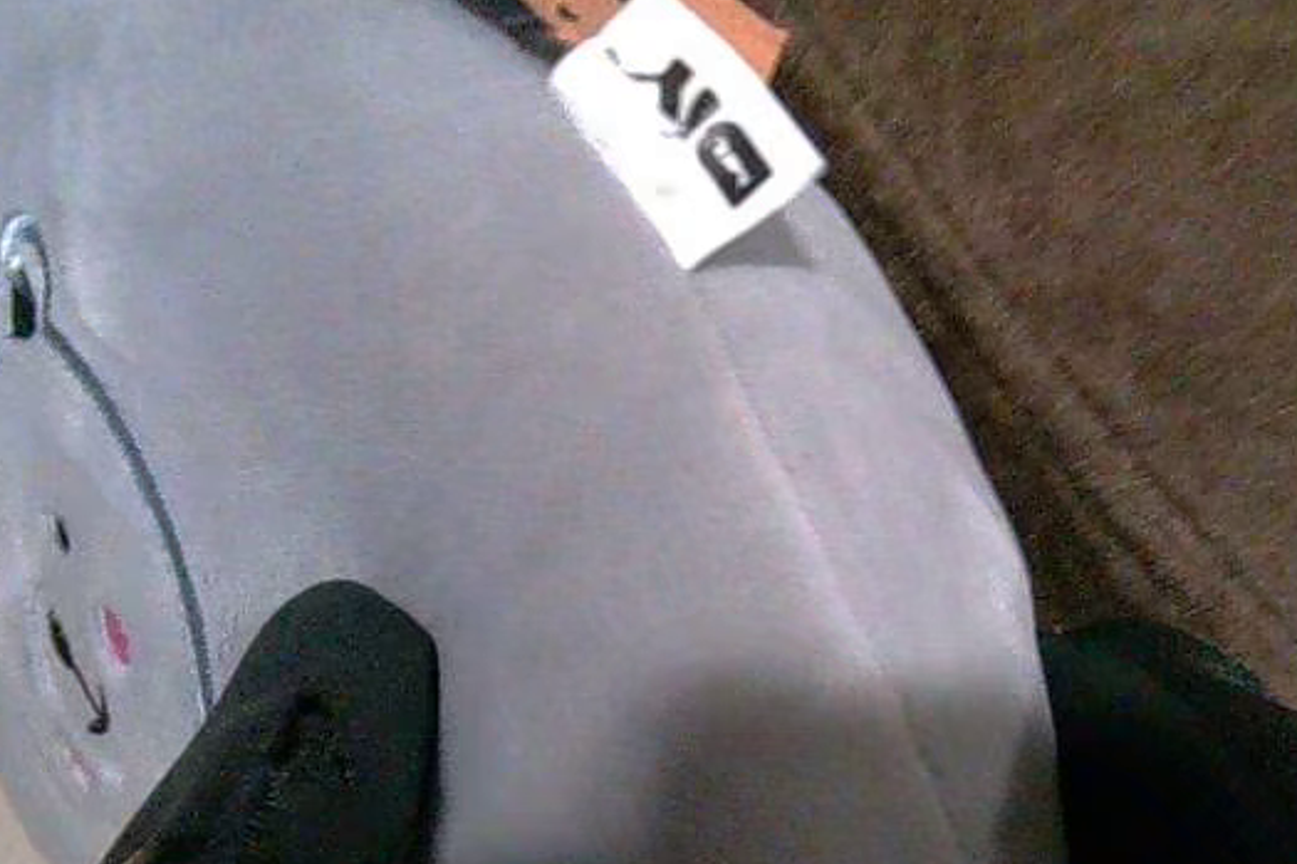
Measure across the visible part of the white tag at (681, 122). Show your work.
Real size ≈ 2.1 cm
Edge pixels: (606, 26), (758, 220)
Size in the image = √((758 − 606)² + (220 − 26)²) = 246 px
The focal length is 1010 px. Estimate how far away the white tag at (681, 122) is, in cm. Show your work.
Distance from the camera = focal length × real size / size in the image = 1010 × 2.1 / 246 = 8.6 cm
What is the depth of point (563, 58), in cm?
8.6
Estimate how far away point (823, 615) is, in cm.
7.8
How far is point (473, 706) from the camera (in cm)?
9.3
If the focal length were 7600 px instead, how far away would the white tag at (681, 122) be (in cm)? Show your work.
Distance from the camera = focal length × real size / size in the image = 7600 × 2.1 / 246 = 64.9 cm
